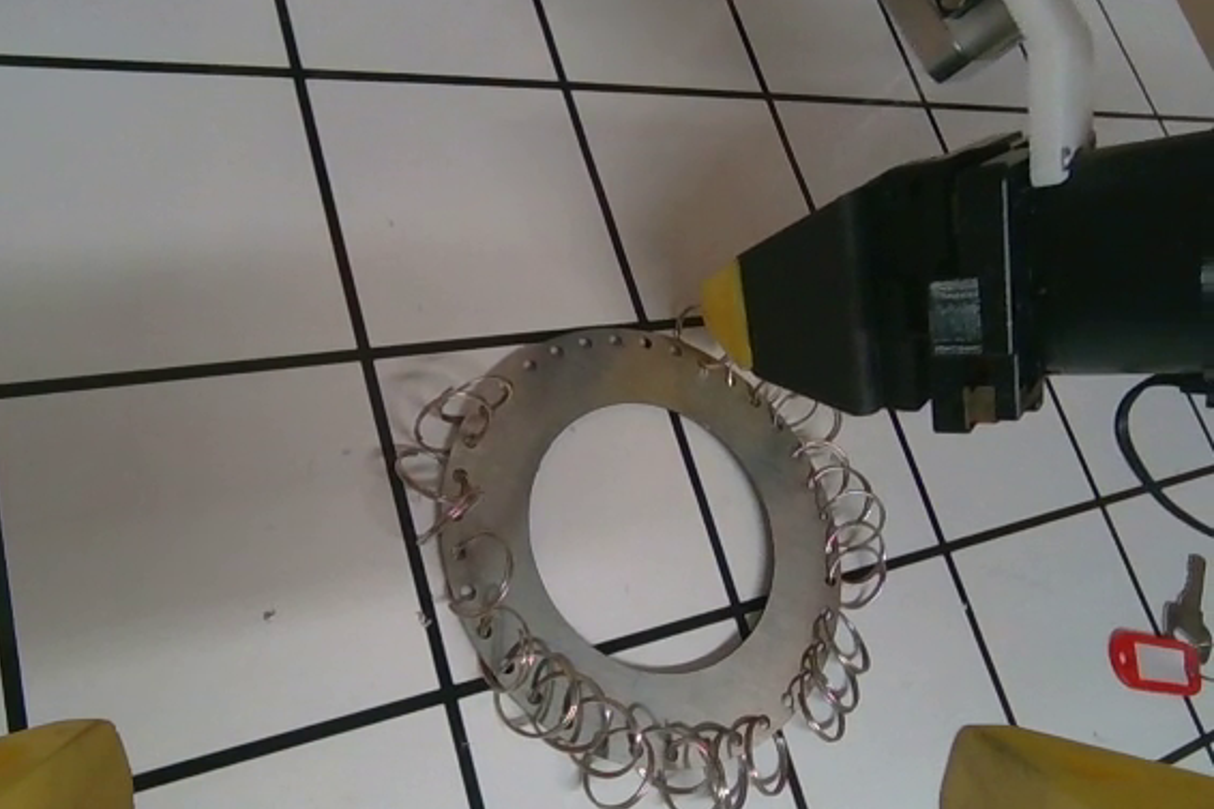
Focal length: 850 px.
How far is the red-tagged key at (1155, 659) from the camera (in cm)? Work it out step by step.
Real size ~ 2.3 cm
Edges: (1151, 691), (1158, 636)
Size in pixels = sqrt((1158 - 1151)**2 + (691 - 636)**2) = 55 px
Depth = focal length * real size / size in pixels = 850 * 2.3 / 55 = 35.5 cm
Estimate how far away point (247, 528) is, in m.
0.222
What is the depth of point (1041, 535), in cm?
33.8
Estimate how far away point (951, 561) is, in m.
0.315
